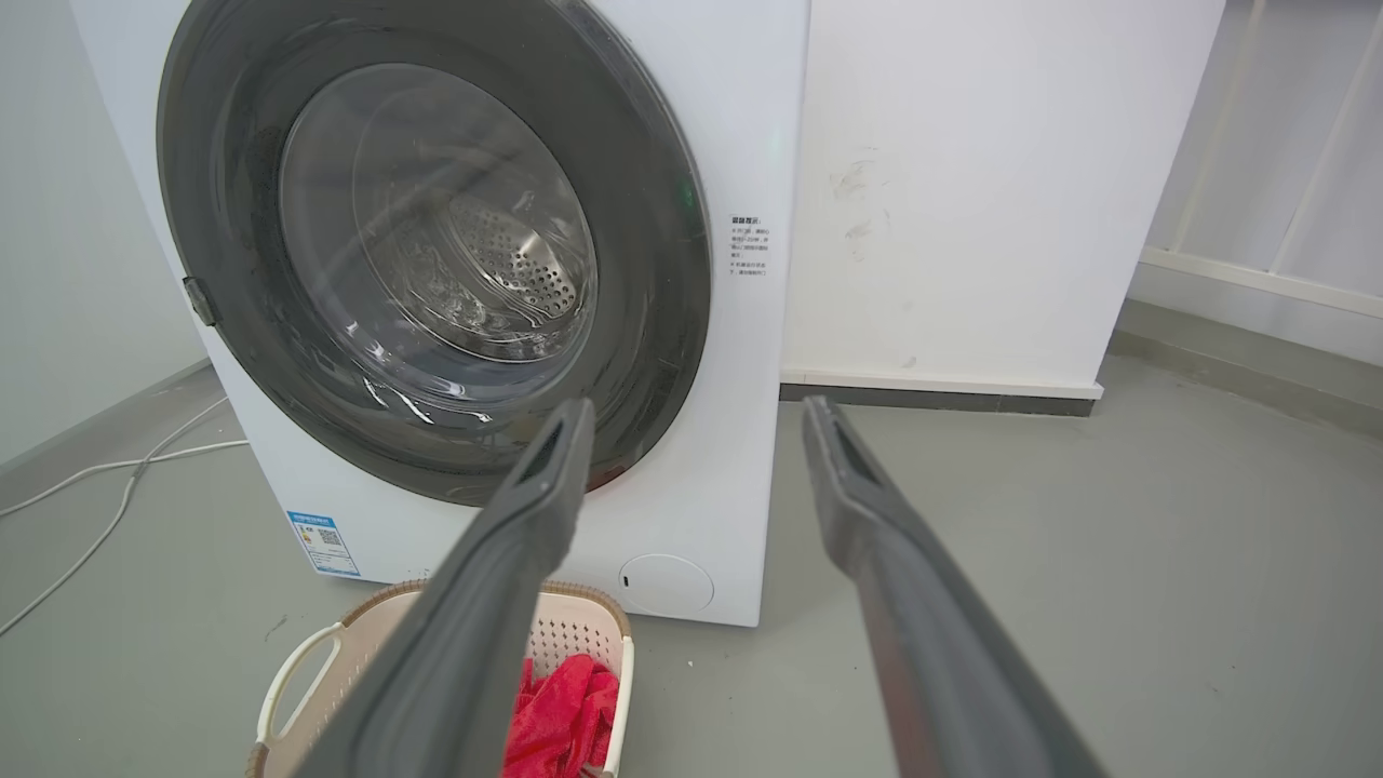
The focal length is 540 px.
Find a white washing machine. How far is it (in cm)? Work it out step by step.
Position in the image: (468, 182)
Edges: (193, 312), (783, 312)
Size in the image = 783 - 193 = 590 px
Actual size ≈ 54.4 cm
Depth = focal length · actual size / size in the image = 540 · 54.4 / 590 = 49.8 cm
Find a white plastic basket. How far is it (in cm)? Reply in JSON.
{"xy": [578, 617], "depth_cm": 57.1}
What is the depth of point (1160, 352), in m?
1.272
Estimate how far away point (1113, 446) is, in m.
1.002
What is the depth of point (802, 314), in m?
1.072
